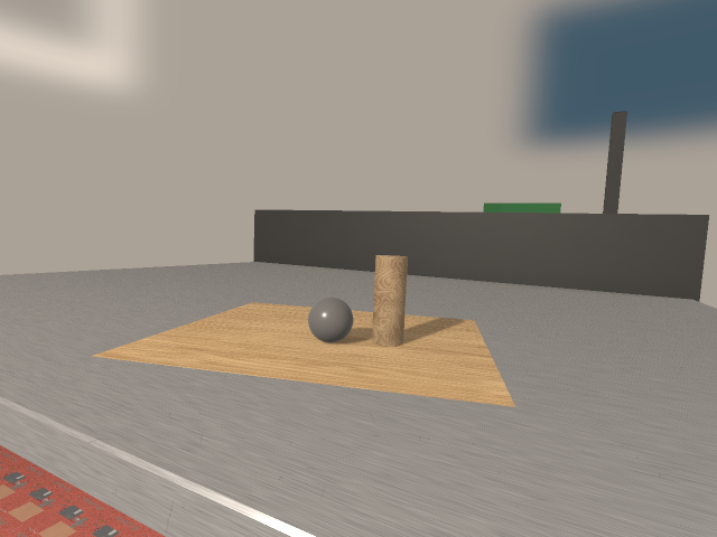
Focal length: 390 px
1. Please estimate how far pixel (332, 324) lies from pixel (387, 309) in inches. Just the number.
2
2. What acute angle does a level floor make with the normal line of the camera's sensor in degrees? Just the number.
5
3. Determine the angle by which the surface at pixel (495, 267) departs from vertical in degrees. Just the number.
0
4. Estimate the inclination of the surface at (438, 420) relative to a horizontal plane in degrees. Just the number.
0
